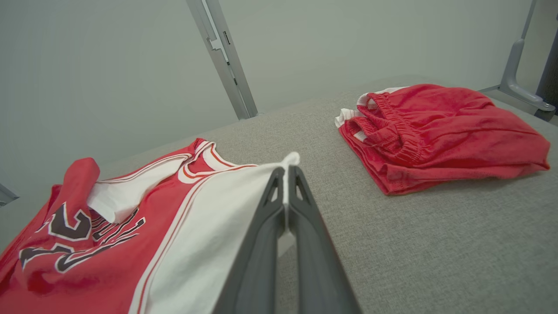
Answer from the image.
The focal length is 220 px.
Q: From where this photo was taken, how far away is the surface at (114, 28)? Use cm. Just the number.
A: 55.0
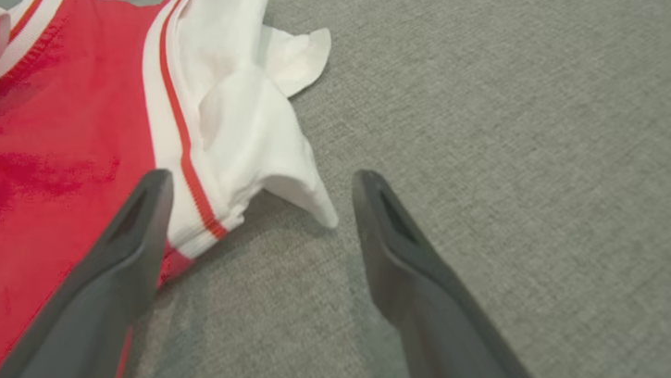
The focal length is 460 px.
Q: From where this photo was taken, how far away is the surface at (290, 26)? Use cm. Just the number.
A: 20.7
